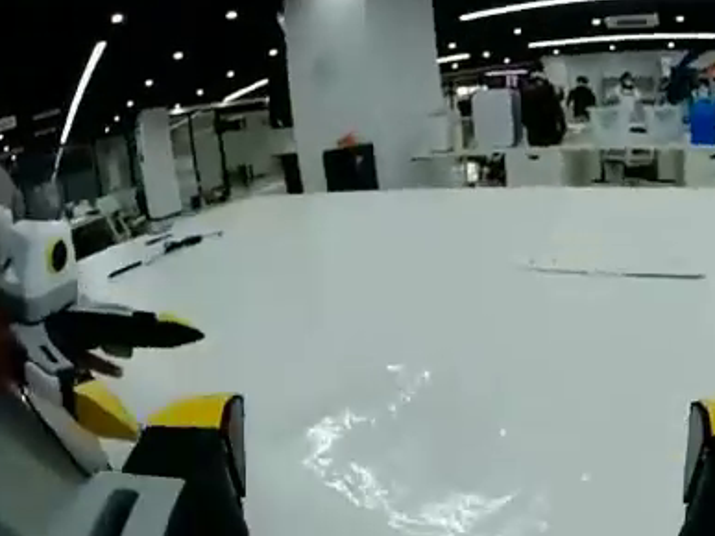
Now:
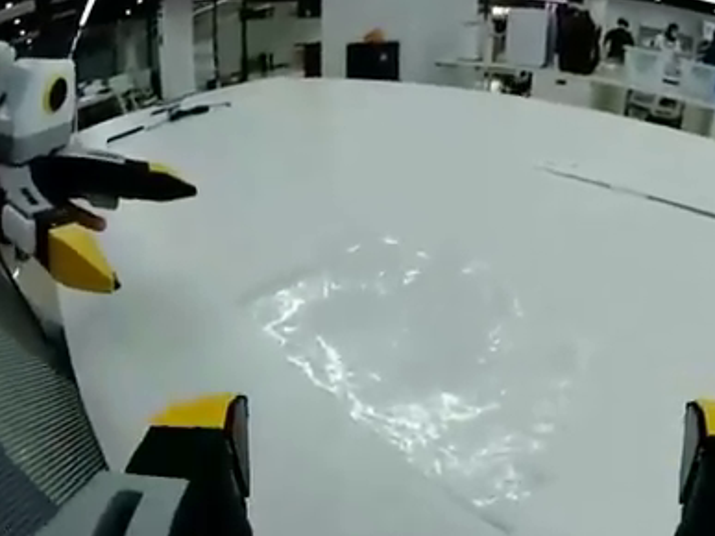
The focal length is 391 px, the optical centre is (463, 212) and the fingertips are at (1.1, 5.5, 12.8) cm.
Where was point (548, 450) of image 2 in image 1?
[556, 528]
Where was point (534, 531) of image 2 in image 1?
out of view
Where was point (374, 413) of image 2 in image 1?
[408, 519]
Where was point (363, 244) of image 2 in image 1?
[369, 374]
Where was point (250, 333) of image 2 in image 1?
[290, 471]
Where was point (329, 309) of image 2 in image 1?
[355, 439]
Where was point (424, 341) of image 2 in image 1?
[440, 455]
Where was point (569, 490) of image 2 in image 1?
out of view
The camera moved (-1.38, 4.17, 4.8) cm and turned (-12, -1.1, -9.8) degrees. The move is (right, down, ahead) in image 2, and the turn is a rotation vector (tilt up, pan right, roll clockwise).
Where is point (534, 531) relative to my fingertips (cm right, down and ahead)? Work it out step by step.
Match in image 1: out of view, so can't triangulate
Estimated depth ≈ 13.4 cm
Right of the camera ≈ 3.3 cm
Down from the camera ≈ 14.7 cm
From the fingertips = (right, down, depth) - fingertips = (3.3, 14.7, 13.4) - (1.1, 5.5, 12.8) = (2.2, 9.2, 0.6) cm
Would closing now pinch that exact spot? no
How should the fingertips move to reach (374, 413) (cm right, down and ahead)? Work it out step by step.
Match in image 1: (408, 519)
Lens distortion: too large to triangulate
Estimated depth ≈ 19.5 cm
Right of the camera ≈ -5.0 cm
Down from the camera ≈ 11.2 cm
From the fingertips = (right, down, depth) - fingertips = (-5.0, 11.2, 19.5) - (1.1, 5.5, 12.8) = (-6.1, 5.7, 6.7) cm
Would closing now pinch that exact spot? no
